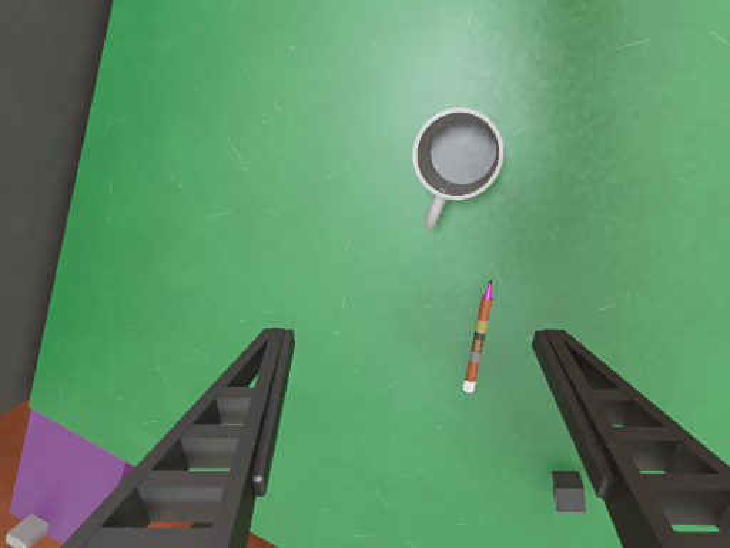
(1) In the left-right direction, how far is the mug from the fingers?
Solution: right by 2.9 in
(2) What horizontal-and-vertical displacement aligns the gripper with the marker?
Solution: right by 4.1 in, down by 9.9 in
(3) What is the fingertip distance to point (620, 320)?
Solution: approximately 17.3 in
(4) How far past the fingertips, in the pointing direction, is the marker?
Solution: approximately 12.2 in
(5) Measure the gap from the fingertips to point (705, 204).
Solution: approximately 17.5 in
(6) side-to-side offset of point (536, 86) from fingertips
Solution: right by 5.5 in
